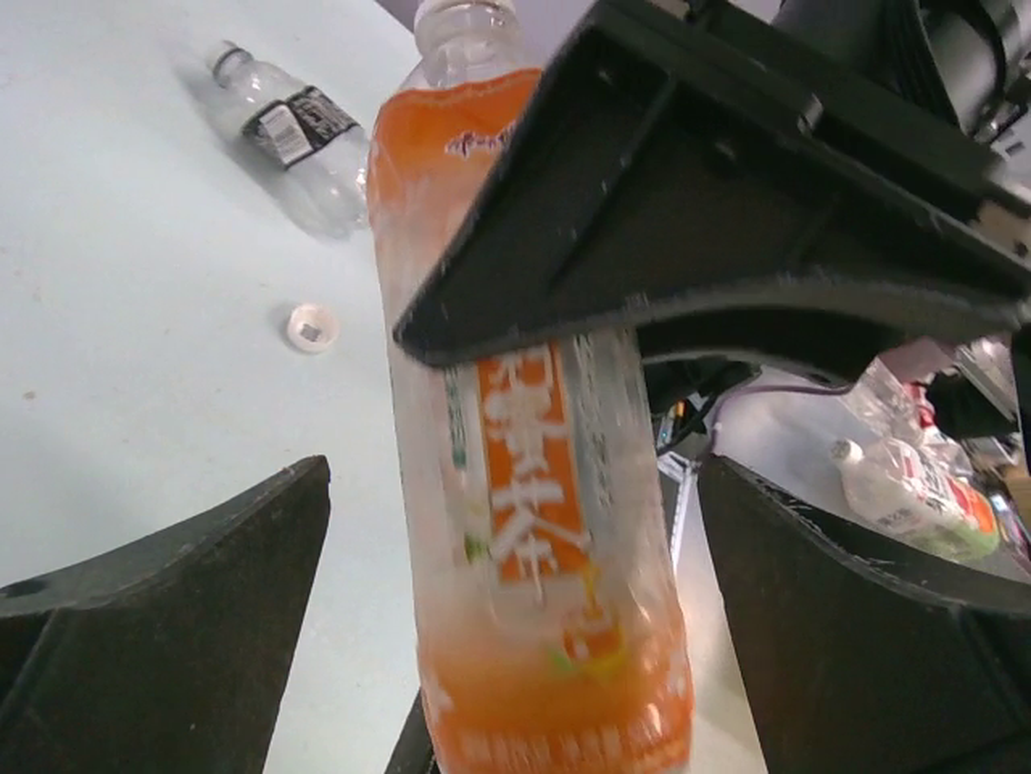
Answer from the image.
Imagine looking back at the camera from the far side of the scene. Would the small white cap at column 310, row 326 be on your left or right compared to the orange-tinted bottle at column 532, row 484?
=> right
If a grayscale depth render shows close things white and distant things black, which would be whiter, the small white cap at column 310, row 326 or the orange-tinted bottle at column 532, row 484?
=> the orange-tinted bottle
To touch the small white cap at column 310, row 326, would the camera have to travel farther than the orange-tinted bottle at column 532, row 484 is from it?
=> yes
Calling sorted(objects, key=lambda o: o.y) on pixel coordinates with y pointing down, which is first, the orange-tinted bottle at column 532, row 484 or the small white cap at column 310, row 326?
=> the small white cap
With pixel x increasing to the right, is the image centre's x minus the small white cap at column 310, row 326's x-coordinate negative or positive?
=> positive
If you read the image row by row starting at the top edge, which of the orange-tinted bottle at column 532, row 484 or the small white cap at column 310, row 326 comes up first?
=> the small white cap
